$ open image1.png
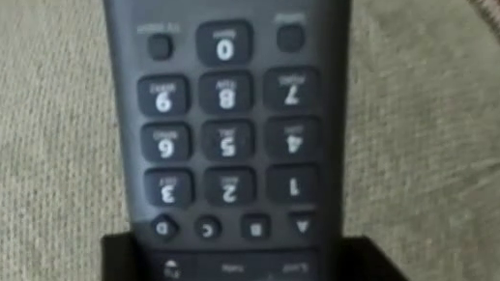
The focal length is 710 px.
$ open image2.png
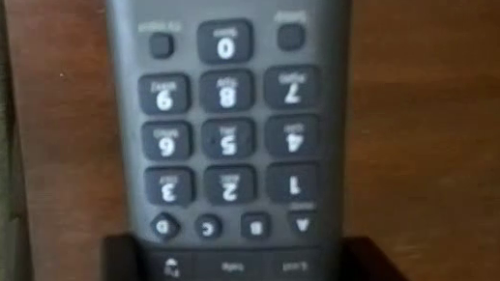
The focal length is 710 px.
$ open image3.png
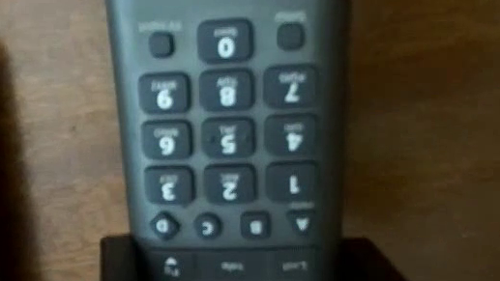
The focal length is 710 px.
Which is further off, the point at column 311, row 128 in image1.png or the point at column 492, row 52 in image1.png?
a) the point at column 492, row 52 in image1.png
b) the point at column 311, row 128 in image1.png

a) the point at column 492, row 52 in image1.png

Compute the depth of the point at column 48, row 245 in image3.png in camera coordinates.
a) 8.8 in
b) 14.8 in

a) 8.8 in

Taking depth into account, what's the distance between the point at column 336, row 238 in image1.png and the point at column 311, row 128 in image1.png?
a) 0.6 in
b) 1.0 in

b) 1.0 in

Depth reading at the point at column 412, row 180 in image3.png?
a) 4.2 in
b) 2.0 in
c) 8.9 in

c) 8.9 in

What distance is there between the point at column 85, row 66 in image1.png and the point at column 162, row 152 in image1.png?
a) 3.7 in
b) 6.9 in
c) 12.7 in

b) 6.9 in

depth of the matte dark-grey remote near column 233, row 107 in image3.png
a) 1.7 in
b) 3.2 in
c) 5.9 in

c) 5.9 in

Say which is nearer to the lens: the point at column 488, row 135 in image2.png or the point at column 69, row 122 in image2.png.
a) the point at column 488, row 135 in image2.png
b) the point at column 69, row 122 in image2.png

b) the point at column 69, row 122 in image2.png

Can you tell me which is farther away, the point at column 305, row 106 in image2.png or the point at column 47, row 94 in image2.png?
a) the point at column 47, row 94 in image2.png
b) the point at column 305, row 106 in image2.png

a) the point at column 47, row 94 in image2.png

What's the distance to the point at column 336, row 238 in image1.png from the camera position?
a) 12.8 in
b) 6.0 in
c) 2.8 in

b) 6.0 in

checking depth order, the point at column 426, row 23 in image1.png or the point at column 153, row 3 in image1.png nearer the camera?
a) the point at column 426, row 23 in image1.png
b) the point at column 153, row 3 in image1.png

b) the point at column 153, row 3 in image1.png

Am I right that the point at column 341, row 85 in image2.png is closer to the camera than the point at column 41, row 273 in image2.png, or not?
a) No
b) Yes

b) Yes

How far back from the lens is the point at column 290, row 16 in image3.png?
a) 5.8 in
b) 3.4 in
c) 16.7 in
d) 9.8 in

a) 5.8 in

